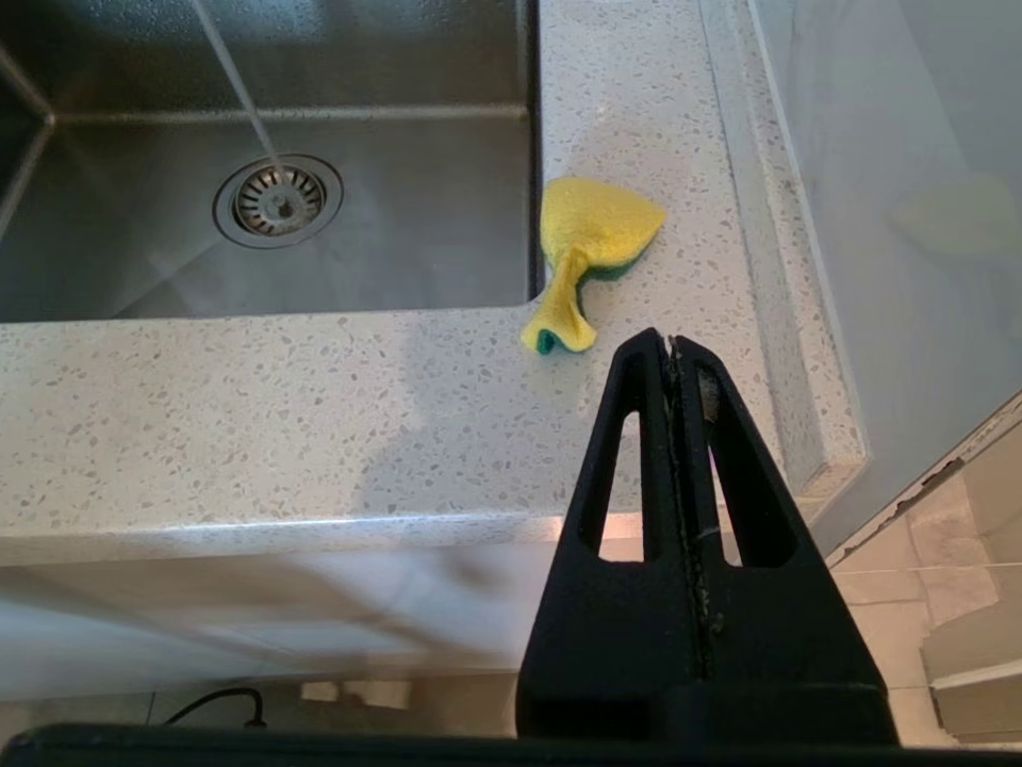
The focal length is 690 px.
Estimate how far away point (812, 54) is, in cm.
25.8
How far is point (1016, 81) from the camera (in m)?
0.155
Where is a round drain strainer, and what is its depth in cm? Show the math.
Location: (275, 204)
Edges: (214, 213), (342, 190)
Span in the image = √((342 − 214)² + (213 − 190)²) = 130 px
Physical span ≈ 11.4 cm
Depth = focal length × physical span ÷ span in the image = 690 × 11.4 ÷ 130 = 60.5 cm
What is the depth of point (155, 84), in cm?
61.8
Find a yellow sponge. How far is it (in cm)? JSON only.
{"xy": [602, 222], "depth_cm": 29.5}
